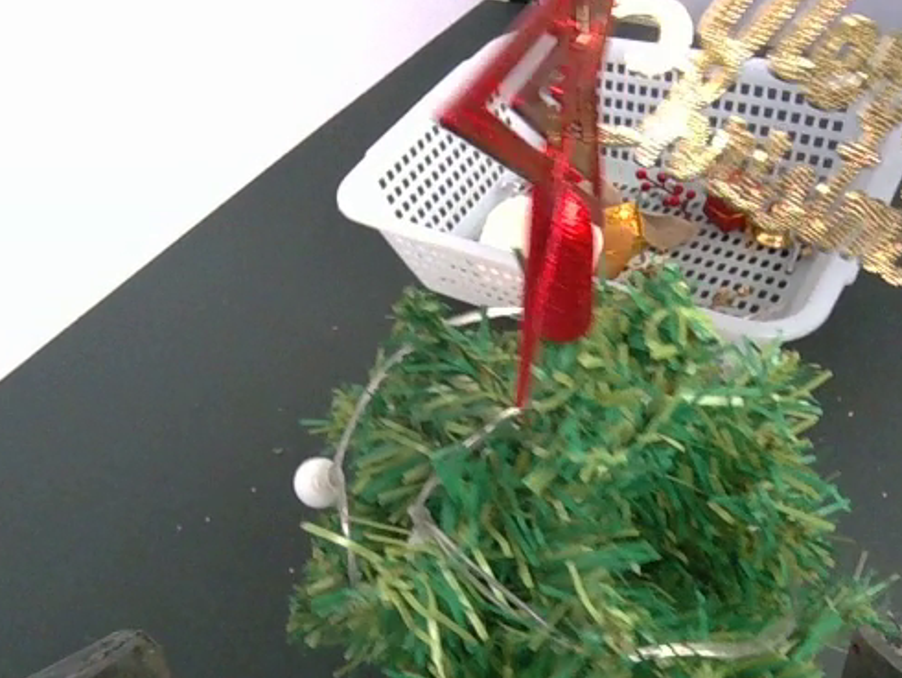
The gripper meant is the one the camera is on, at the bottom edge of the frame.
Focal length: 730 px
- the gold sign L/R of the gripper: Right.
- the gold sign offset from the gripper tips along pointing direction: 13 cm.
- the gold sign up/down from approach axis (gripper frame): 8 cm up.
